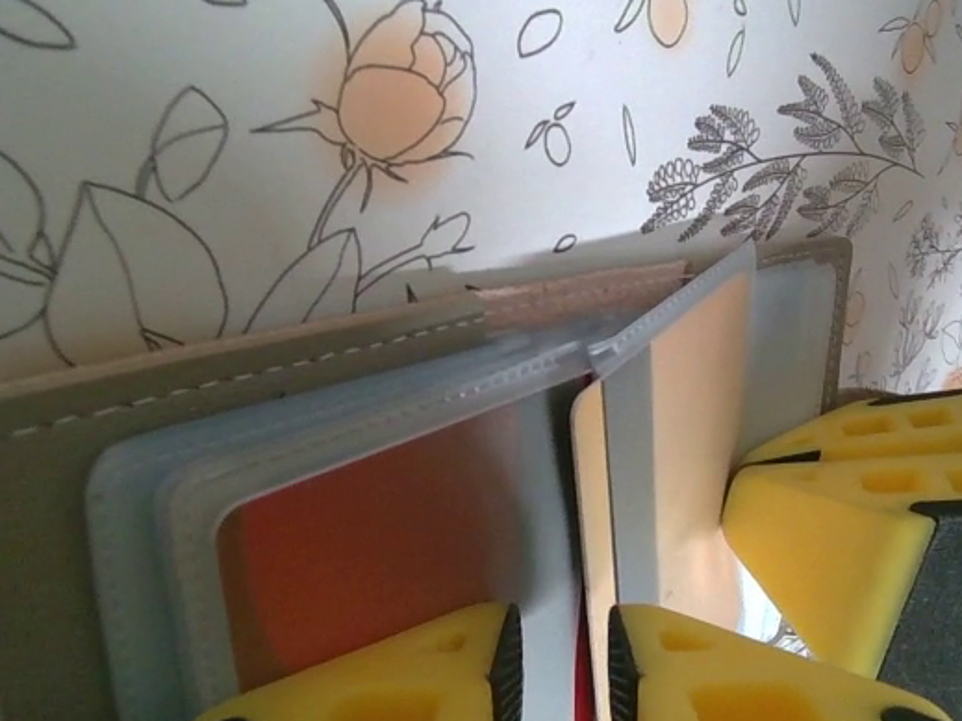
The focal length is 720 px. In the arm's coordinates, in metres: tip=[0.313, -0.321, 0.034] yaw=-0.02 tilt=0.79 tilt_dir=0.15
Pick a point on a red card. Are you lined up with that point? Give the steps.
Red card: pixel (379, 547)
Where the gripper would land, going straight down: (519, 606)
Error right in the image ≈ -0.020 m
Error up in the image ≈ 0.020 m
Image right, in the arm's axes = (cos(yaw), sin(yaw)) = (cos(-0.02), sin(-0.02)) = (1.000, -0.020)
Image up, in the arm's axes = (-sin(yaw), cos(yaw)) = (0.020, 1.000)
Move = error right · image right + error up · image up = -0.020 · (1.000, -0.020) + 0.020 · (0.020, 1.000) = (-0.020, 0.020) m
Target = tip + move = (0.313, -0.321) + (-0.020, 0.020) = (0.293, -0.301) m
Distance to move = √((-0.020)² + 0.020²) = 0.028 m
Lined up (within 0.02 m)? 0.028 ≥ 0.02, so no
